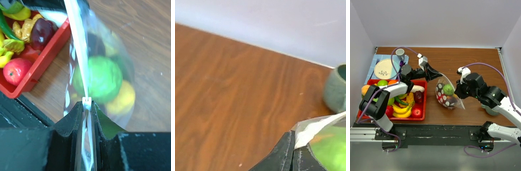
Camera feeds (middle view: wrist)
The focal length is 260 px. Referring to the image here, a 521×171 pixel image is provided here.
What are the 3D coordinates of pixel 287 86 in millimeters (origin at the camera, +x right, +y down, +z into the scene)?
(62, 2, 589)

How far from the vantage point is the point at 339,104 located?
1.640ft

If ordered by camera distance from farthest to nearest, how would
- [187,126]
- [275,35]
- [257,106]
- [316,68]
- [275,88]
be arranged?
[275,35]
[316,68]
[275,88]
[257,106]
[187,126]

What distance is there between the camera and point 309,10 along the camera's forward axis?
68.1 cm

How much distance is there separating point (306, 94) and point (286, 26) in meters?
0.240

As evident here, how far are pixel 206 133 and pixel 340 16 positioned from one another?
1.497ft

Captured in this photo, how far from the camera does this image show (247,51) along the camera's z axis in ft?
2.214

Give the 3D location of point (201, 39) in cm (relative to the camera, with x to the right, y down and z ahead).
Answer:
(-14.2, -11.4, 68.3)

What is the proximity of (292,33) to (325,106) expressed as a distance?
26.8 centimetres

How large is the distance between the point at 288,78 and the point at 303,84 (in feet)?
0.123

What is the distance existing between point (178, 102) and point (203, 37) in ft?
0.813

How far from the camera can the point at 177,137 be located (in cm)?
43.6

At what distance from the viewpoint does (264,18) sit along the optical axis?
2.387ft

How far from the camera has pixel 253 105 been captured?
20.47 inches

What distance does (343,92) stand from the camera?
0.488 m

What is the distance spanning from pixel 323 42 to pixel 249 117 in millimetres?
354

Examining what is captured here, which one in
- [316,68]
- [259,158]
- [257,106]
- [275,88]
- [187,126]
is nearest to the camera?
[259,158]

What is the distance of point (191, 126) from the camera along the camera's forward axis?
0.456m

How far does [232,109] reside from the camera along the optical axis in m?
0.503

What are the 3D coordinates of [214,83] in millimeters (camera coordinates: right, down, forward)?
(-92, -4, 554)

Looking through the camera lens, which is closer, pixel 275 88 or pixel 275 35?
pixel 275 88

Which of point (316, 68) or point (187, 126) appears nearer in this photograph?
point (187, 126)

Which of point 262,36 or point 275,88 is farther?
point 262,36
